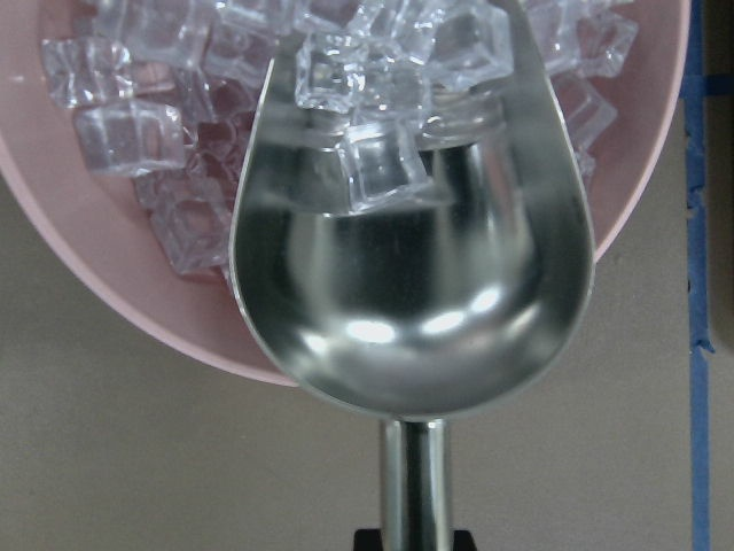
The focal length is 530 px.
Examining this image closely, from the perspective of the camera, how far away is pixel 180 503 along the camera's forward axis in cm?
26.1

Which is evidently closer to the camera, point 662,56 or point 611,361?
point 662,56

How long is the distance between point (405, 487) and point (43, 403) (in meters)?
0.21

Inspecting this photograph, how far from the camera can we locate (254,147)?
5.72 inches

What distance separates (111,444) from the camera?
255 mm

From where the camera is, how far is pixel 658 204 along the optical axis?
261 millimetres

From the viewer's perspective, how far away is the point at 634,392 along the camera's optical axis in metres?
0.27

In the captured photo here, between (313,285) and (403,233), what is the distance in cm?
2.9

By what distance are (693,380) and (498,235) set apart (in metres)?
0.20

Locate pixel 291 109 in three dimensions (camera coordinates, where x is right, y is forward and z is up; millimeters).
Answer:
(-22, 152, 47)

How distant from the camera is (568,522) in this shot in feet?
0.92

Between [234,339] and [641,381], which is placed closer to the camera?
[234,339]

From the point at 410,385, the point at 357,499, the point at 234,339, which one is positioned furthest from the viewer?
the point at 357,499

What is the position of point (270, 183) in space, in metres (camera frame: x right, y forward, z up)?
(-0.027, 0.148, 0.025)

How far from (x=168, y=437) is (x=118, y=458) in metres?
0.03

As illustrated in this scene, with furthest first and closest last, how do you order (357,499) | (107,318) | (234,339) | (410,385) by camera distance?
1. (357,499)
2. (107,318)
3. (234,339)
4. (410,385)

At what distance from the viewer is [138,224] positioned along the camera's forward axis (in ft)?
0.61

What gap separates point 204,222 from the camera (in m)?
0.19

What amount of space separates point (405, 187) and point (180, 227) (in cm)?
8.6

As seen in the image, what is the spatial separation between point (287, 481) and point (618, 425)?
0.566ft

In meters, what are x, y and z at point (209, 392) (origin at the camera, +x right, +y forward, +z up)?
(-0.077, 0.255, -0.057)

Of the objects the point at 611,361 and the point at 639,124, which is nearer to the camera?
the point at 639,124

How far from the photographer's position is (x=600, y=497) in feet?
0.92
